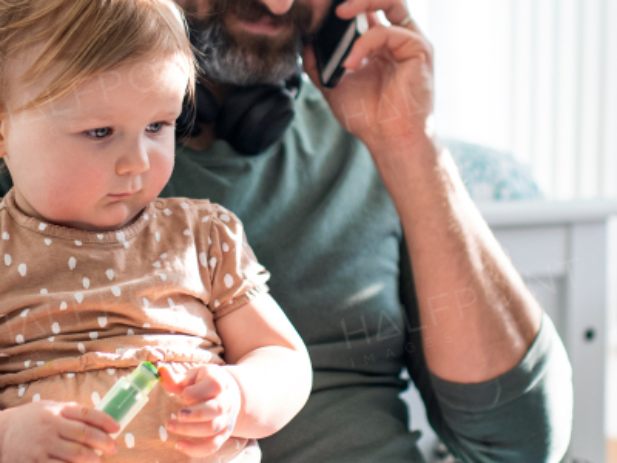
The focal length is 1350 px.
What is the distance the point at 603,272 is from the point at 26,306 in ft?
3.39

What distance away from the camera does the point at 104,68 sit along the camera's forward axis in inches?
35.1

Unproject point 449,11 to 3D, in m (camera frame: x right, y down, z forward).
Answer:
(0.39, -0.60, 3.69)

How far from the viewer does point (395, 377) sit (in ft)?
3.91

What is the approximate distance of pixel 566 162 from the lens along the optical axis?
11.2 ft

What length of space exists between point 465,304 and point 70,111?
0.40 m

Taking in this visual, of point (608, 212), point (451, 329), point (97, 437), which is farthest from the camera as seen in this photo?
point (608, 212)

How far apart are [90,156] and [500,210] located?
819 mm

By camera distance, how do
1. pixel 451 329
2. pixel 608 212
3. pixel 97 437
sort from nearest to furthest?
pixel 97 437 < pixel 451 329 < pixel 608 212

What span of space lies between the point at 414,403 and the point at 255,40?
557 millimetres

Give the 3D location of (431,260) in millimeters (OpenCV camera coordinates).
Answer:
(105, 24, 1150)

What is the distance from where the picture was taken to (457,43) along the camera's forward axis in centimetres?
366

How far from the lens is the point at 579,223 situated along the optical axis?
1.74m

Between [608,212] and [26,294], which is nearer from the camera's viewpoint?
[26,294]

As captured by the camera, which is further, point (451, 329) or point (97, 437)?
point (451, 329)

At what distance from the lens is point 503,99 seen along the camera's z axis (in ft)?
11.6

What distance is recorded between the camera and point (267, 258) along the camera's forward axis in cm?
114

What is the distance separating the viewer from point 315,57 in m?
1.23

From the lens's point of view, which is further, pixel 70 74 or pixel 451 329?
pixel 451 329

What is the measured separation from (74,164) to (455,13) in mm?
2878

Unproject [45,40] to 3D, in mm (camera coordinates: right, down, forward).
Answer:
(-174, -126, 897)

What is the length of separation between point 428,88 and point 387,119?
0.17ft

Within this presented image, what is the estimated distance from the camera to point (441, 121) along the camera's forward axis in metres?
3.84
